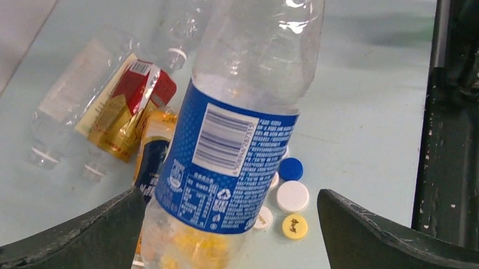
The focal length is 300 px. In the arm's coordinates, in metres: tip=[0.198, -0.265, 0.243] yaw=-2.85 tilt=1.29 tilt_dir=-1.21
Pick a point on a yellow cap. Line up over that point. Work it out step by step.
Yellow cap: pixel (293, 223)
Where the gripper would land: (231, 199)
Offset right in the picture ≈ 0.025 m
Offset up in the picture ≈ 0.026 m, after correcting for the viewing angle (in raw pixels, the point is below the landing spot)
Picture right, in the arm's axes = (cos(yaw), sin(yaw)) = (cos(-2.85), sin(-2.85)) = (-0.958, -0.287)
Picture up, in the arm's axes = (-sin(yaw), cos(yaw)) = (0.287, -0.958)
Move = offset right × picture right + offset up × picture up = 0.025 × (-0.958, -0.287) + 0.026 × (0.287, -0.958) = (-0.016, -0.032) m
New position = tip + move = (0.198, -0.265) + (-0.016, -0.032) = (0.182, -0.297) m
Length of the move = √((-0.016)² + (-0.032)²) = 0.036 m
Lined up already (within 0.02 m)? 0.036 ≥ 0.02, so no
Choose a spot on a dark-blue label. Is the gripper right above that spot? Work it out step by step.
Dark-blue label: pixel (231, 139)
Where the gripper would land: (231, 199)
Offset right in the picture ≈ 0.006 m
Offset up in the picture ≈ 0.022 m
Picture right, in the arm's axes = (cos(yaw), sin(yaw)) = (cos(-2.85), sin(-2.85)) = (-0.958, -0.287)
Picture up, in the arm's axes = (-sin(yaw), cos(yaw)) = (0.287, -0.958)
Move = offset right × picture right + offset up × picture up = 0.006 × (-0.958, -0.287) + 0.022 × (0.287, -0.958) = (0.001, -0.023) m
New position = tip + move = (0.198, -0.265) + (0.001, -0.023) = (0.199, -0.288) m
Length of the move = √(0.001² + (-0.023)²) = 0.023 m
Lined up (within 0.02 m)? 0.023 ≥ 0.02, so no
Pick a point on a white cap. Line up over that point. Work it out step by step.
White cap: pixel (291, 194)
Where the gripper would land: (231, 199)
Offset right in the picture ≈ 0.025 m
Offset up in the picture ≈ 0.062 m
Picture right, in the arm's axes = (cos(yaw), sin(yaw)) = (cos(-2.85), sin(-2.85)) = (-0.958, -0.287)
Picture up, in the arm's axes = (-sin(yaw), cos(yaw)) = (0.287, -0.958)
Move = offset right × picture right + offset up × picture up = 0.025 × (-0.958, -0.287) + 0.062 × (0.287, -0.958) = (-0.006, -0.067) m
New position = tip + move = (0.198, -0.265) + (-0.006, -0.067) = (0.192, -0.332) m
Length of the move = √((-0.006)² + (-0.067)²) = 0.067 m
Lined up already (within 0.02 m)? 0.067 ≥ 0.02, so no
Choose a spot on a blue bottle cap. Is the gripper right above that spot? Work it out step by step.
Blue bottle cap: pixel (291, 167)
Where the gripper would land: (231, 199)
Offset right in the picture ≈ 0.028 m
Offset up in the picture ≈ 0.097 m
Picture right, in the arm's axes = (cos(yaw), sin(yaw)) = (cos(-2.85), sin(-2.85)) = (-0.958, -0.287)
Picture up, in the arm's axes = (-sin(yaw), cos(yaw)) = (0.287, -0.958)
Move = offset right × picture right + offset up × picture up = 0.028 × (-0.958, -0.287) + 0.097 × (0.287, -0.958) = (0.001, -0.101) m
New position = tip + move = (0.198, -0.265) + (0.001, -0.101) = (0.199, -0.366) m
Length of the move = √(0.001² + (-0.101)²) = 0.101 m
Lined up (within 0.02 m)? 0.101 ≥ 0.02, so no
